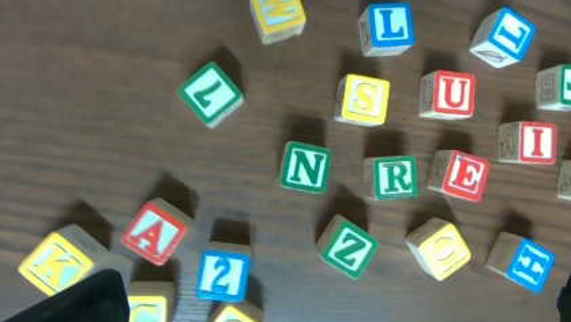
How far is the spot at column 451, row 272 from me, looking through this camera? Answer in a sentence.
It's roughly 298 mm from the lens.

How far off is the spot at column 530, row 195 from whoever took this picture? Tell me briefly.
Looks like 332 mm.

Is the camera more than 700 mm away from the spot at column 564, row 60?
nope

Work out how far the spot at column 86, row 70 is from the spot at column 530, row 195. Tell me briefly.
About 339 mm, straight-line.

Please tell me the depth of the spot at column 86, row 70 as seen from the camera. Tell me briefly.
310 mm.

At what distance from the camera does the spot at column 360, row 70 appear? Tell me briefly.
Looks like 322 mm.

